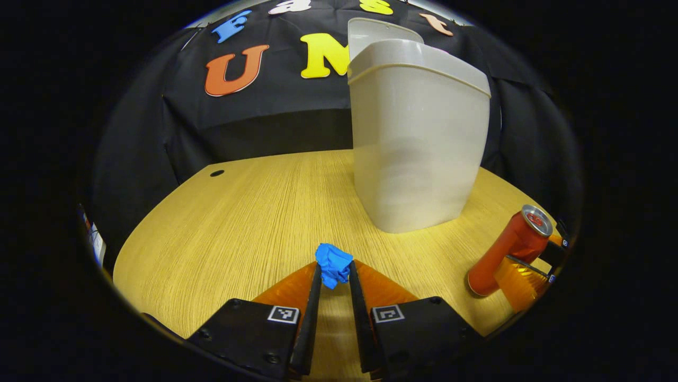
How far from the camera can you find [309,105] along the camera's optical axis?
50.9 cm

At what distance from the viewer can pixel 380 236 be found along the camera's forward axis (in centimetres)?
21.5

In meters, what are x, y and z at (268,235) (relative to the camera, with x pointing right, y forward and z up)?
(-0.097, 0.220, -0.066)

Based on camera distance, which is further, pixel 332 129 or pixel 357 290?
pixel 332 129

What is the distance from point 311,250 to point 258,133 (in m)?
0.529

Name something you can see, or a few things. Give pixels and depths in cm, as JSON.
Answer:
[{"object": "wooden desktop", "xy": [238, 223], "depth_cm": 24.1}, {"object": "blue crumpled paper", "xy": [332, 262], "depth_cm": 13.3}]

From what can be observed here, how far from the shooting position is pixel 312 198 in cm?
31.1

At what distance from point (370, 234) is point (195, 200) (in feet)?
1.307

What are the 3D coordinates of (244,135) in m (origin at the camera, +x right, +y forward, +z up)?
(-0.338, 0.523, 0.246)

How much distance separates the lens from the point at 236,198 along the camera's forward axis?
0.310 metres

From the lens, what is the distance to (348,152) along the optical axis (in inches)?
22.71

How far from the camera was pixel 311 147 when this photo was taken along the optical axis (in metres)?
0.589

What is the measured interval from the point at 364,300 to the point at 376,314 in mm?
21

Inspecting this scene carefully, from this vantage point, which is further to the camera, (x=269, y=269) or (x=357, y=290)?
(x=269, y=269)

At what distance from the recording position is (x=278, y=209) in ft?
0.913

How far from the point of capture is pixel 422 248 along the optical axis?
0.189 metres

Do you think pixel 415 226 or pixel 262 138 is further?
pixel 262 138

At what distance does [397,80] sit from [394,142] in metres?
0.069
